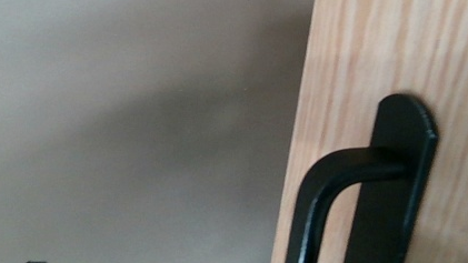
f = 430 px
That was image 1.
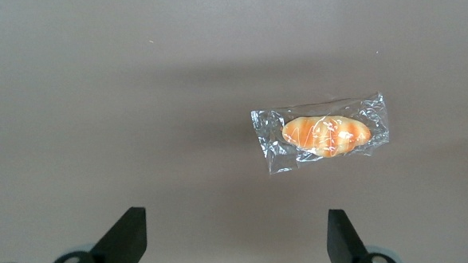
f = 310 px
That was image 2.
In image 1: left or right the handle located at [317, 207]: Right.
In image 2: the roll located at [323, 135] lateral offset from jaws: 11.0 cm right.
